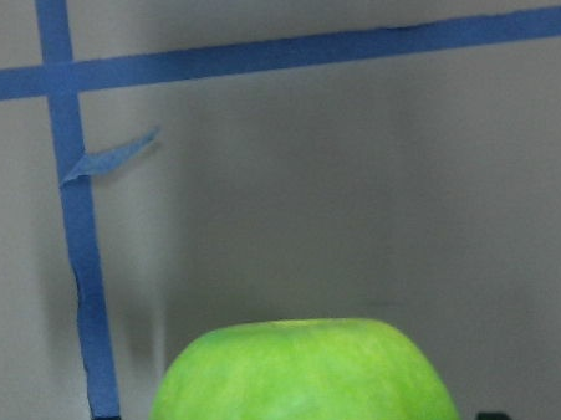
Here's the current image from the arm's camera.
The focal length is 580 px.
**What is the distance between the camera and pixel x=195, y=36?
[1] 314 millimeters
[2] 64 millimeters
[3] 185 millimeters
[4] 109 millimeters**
3

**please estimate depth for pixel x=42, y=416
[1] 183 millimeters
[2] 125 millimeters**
1

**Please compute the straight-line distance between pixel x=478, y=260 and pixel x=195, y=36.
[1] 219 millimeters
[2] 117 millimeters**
2

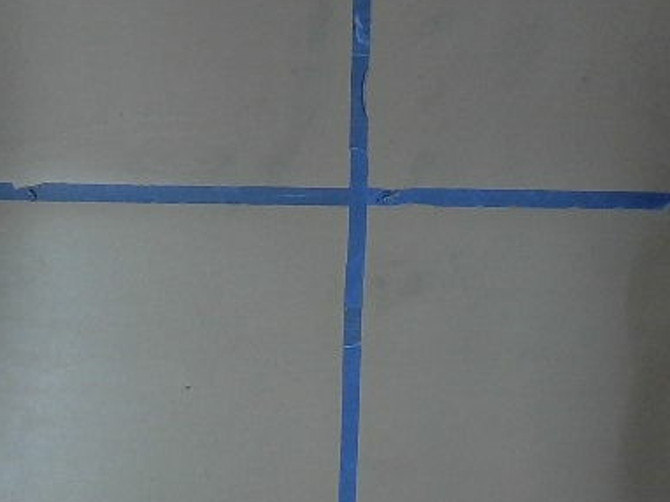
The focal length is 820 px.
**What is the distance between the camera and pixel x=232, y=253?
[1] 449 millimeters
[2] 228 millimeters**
1

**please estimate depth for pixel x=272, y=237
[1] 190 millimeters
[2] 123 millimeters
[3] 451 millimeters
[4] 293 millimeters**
3

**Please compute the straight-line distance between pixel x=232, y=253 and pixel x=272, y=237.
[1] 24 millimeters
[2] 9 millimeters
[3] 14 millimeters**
1

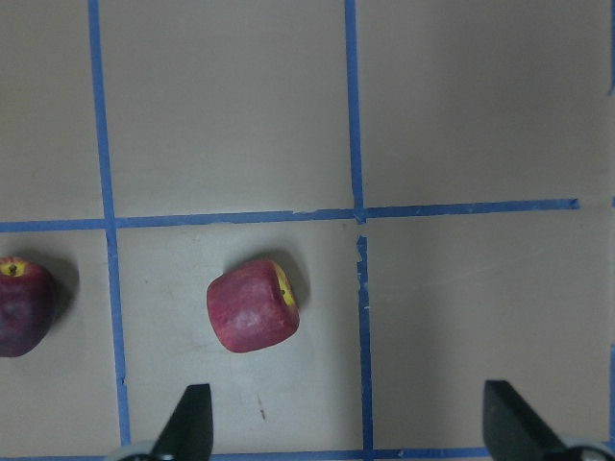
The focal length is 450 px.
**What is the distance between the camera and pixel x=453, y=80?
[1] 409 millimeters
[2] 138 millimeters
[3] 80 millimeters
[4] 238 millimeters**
1

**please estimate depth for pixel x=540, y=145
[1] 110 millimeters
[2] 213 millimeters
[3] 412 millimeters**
3

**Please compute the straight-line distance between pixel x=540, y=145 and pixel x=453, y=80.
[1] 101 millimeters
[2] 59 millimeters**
1

